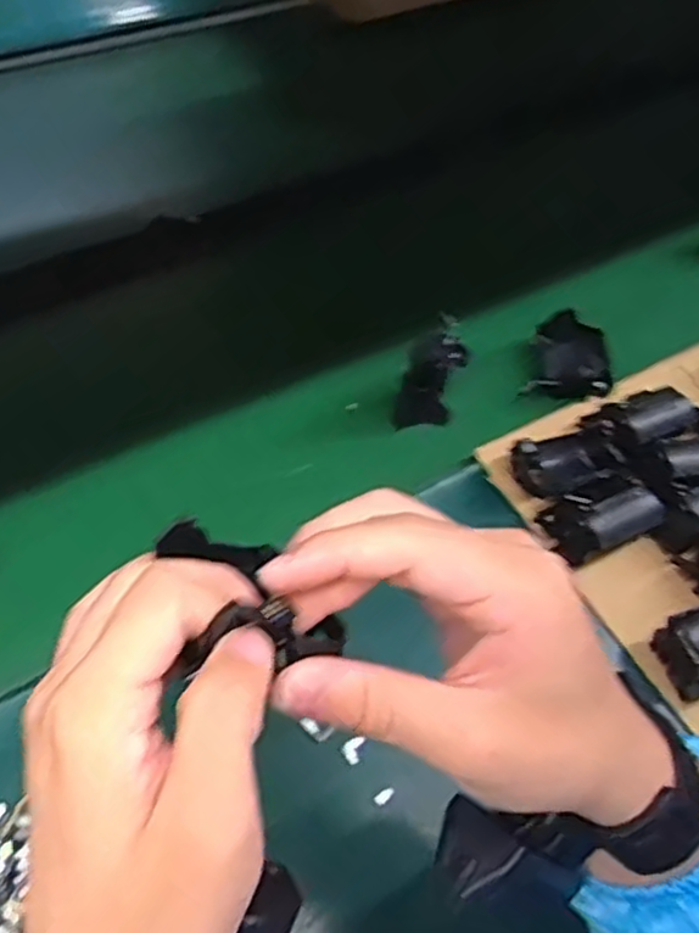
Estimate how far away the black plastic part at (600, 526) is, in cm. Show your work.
Opposite edges: (552, 548), (656, 495)
Real span ≈ 8.0 cm
Apparent span = sqrt((656 - 552)^2 + (548 - 495)^2) = 117 px
Focal length ≈ 820 px
Depth = focal length * real span / apparent span = 820 * 8.0 / 117 = 56.1 cm
